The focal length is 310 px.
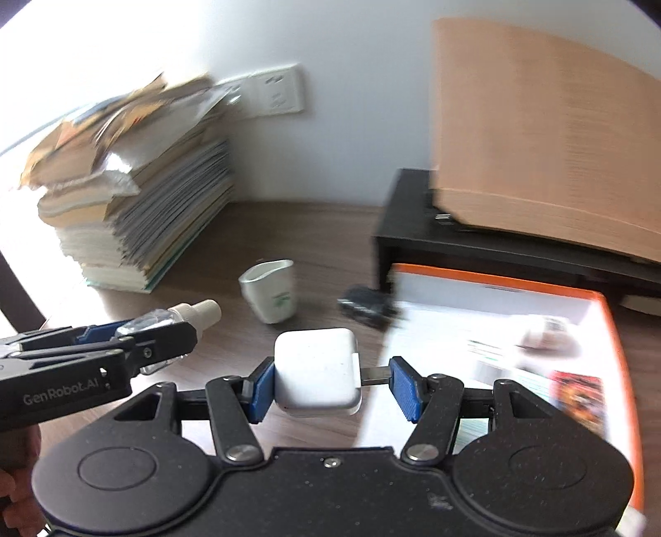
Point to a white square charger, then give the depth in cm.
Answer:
(316, 378), 12.4 cm

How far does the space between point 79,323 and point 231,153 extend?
0.40 m

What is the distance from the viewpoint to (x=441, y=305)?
308 mm

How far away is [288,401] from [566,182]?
1.090 ft

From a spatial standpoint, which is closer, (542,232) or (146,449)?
(146,449)

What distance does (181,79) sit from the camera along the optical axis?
0.43 m

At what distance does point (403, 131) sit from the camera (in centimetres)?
40.5

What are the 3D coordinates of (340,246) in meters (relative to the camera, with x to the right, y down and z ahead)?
(0.010, -0.058, 0.417)

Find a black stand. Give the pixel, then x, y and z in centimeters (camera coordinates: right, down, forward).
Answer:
(496, 247), at (15.3, -3.9, 25.8)

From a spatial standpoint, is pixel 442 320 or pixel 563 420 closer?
pixel 563 420

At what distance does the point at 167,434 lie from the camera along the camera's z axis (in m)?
0.06

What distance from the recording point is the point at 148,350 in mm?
127

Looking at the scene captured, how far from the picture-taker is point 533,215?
24.9cm

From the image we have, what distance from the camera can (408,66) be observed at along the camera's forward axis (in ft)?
1.10

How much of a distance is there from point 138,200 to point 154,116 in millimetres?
118

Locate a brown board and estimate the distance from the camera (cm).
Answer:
(545, 136), 24.1 cm

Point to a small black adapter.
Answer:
[364,308]

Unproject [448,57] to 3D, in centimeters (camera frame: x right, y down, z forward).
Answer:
(13.2, -26.4, 25.9)

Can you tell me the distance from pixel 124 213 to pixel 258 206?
274 millimetres

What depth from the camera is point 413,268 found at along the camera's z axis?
293 mm

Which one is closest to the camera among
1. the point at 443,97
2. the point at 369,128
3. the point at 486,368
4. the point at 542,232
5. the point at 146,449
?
the point at 146,449

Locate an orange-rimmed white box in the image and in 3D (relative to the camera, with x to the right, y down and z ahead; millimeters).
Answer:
(517, 331), at (170, 39, 247)
